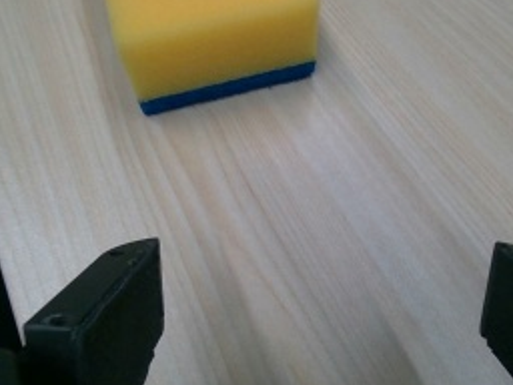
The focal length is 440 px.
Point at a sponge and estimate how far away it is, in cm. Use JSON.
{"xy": [213, 45], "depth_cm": 14.6}
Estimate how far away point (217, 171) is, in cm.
15.4
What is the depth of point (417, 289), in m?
0.135
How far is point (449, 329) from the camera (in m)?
0.130
